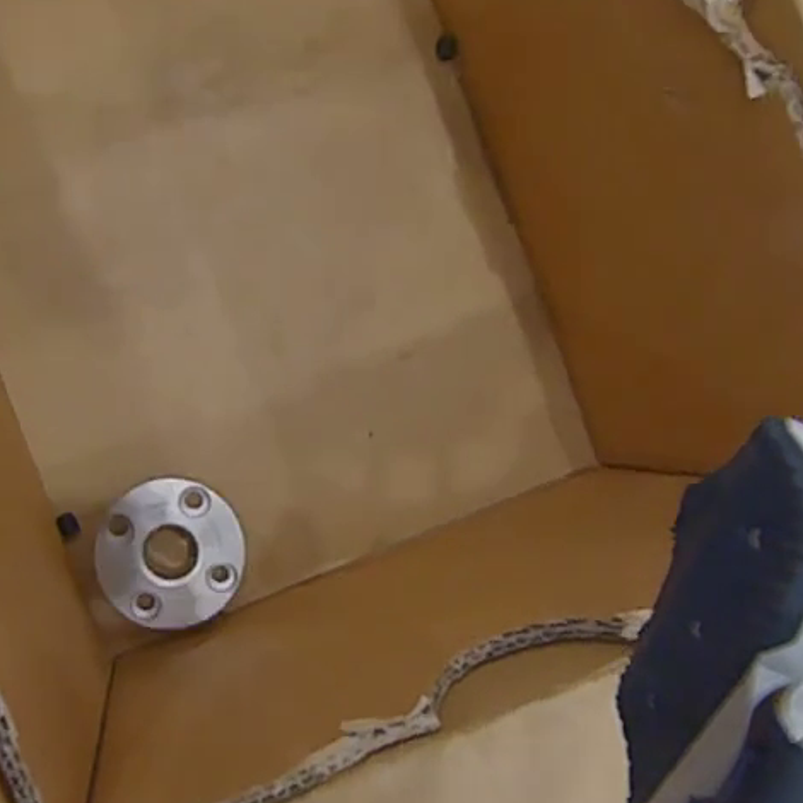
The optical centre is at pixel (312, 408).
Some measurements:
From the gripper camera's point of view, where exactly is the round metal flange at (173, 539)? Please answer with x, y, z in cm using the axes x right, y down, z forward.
(-4.2, 4.3, 31.4)
